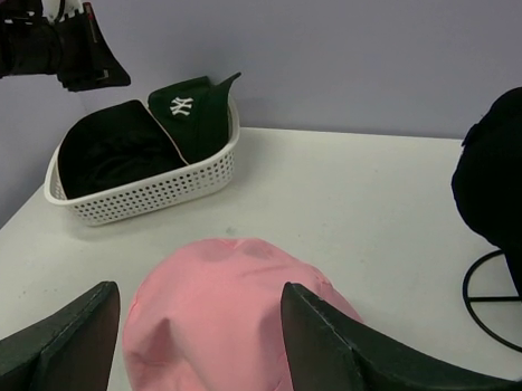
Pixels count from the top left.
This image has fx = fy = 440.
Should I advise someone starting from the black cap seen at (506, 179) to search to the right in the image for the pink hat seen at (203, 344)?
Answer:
no
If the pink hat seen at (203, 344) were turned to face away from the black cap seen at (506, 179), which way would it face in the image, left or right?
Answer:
left
